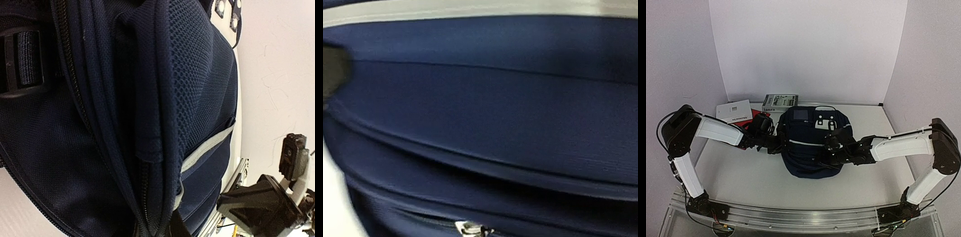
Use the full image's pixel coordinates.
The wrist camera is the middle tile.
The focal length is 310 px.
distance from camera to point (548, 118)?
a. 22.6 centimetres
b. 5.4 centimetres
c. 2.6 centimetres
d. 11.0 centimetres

d.

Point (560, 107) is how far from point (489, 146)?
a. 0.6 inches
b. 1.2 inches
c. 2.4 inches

b.

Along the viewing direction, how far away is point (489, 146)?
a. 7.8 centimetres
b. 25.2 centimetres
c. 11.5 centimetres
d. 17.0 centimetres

c.

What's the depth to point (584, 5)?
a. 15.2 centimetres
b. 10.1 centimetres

b.

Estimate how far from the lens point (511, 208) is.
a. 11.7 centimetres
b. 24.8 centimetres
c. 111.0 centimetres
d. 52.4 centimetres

a.

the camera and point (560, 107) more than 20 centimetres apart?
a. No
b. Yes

a.

